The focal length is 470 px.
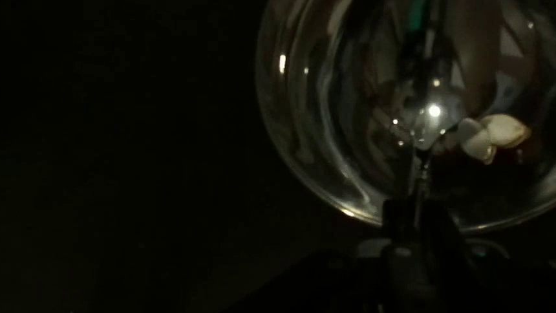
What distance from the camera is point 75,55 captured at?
0.764 ft

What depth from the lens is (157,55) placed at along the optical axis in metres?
0.225

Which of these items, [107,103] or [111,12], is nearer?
[111,12]

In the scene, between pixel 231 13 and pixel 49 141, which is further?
pixel 49 141

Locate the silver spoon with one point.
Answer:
(423, 177)

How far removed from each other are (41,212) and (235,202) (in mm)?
125

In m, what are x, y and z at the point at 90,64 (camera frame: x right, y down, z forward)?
(-0.087, -0.043, 0.234)

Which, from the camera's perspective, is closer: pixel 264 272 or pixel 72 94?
pixel 72 94

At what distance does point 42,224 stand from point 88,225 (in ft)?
0.104

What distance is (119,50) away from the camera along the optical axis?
0.227 meters

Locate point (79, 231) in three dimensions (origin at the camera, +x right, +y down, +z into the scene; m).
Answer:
(-0.123, 0.048, 0.308)

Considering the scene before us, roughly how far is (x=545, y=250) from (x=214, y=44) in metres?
0.203

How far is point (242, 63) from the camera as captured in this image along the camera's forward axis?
0.218 meters

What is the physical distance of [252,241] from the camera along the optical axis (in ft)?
0.934

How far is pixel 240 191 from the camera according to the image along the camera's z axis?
10.35 inches

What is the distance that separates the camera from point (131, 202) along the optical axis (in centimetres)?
28.4

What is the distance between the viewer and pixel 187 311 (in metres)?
0.339

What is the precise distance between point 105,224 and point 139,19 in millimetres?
139
